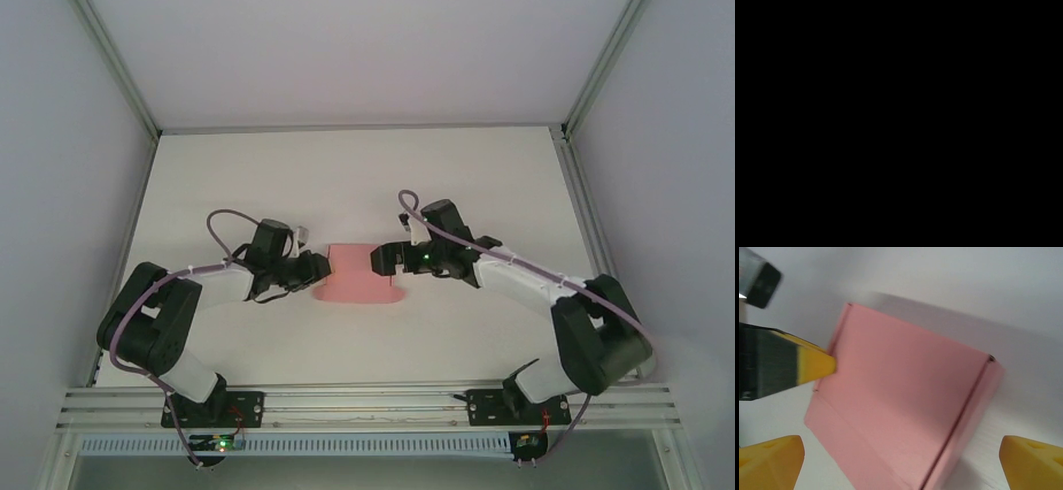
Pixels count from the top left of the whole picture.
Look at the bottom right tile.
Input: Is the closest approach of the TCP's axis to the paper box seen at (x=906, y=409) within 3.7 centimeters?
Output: Yes
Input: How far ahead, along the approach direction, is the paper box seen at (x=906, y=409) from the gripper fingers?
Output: 4.9 centimeters
